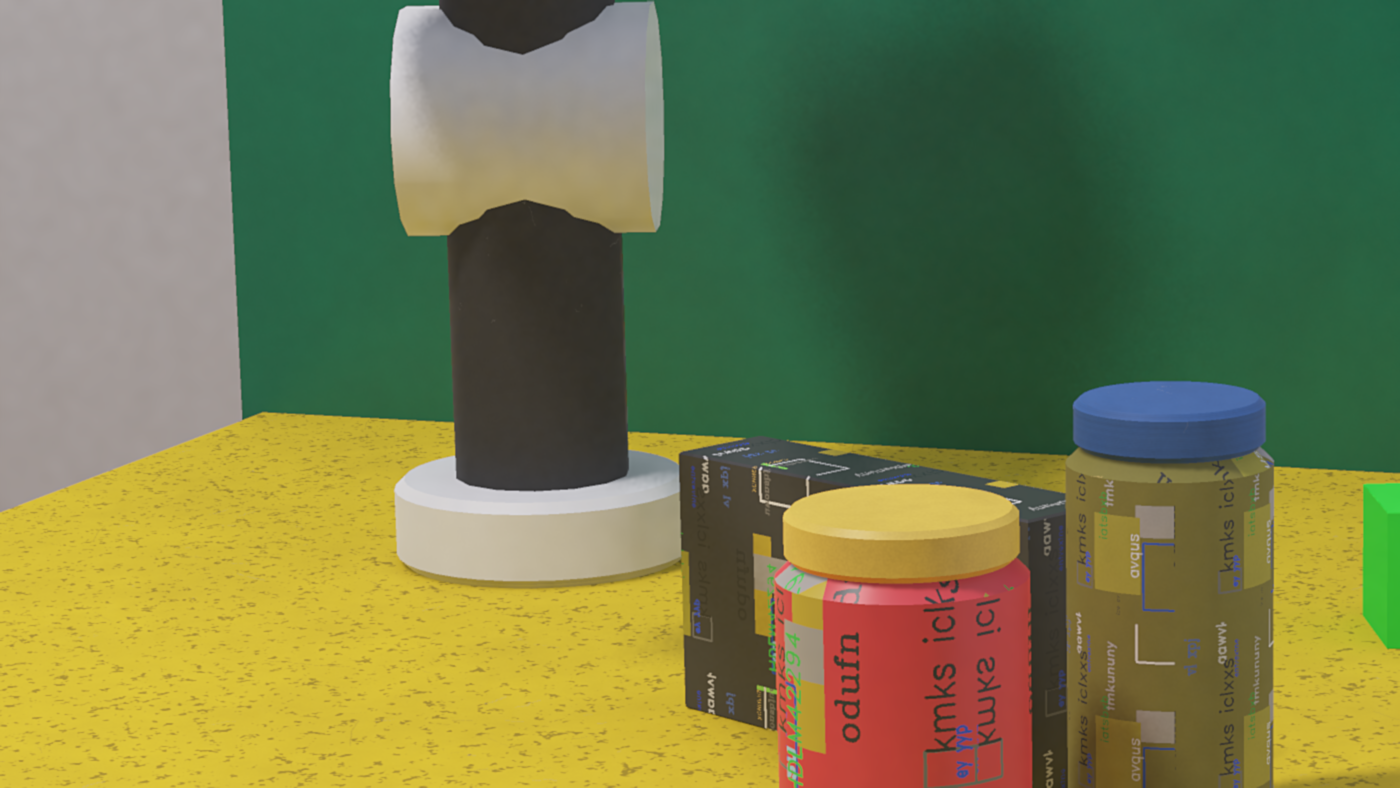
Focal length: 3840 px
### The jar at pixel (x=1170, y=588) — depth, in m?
1.15 m.

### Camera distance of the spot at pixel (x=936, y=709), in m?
1.09 m.

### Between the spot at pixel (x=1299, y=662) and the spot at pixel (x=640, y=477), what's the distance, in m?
0.31 m.

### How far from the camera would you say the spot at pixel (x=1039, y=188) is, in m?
1.75 m.

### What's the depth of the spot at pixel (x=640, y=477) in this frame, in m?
1.58 m.

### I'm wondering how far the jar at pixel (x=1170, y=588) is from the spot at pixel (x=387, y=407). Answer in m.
0.81 m.

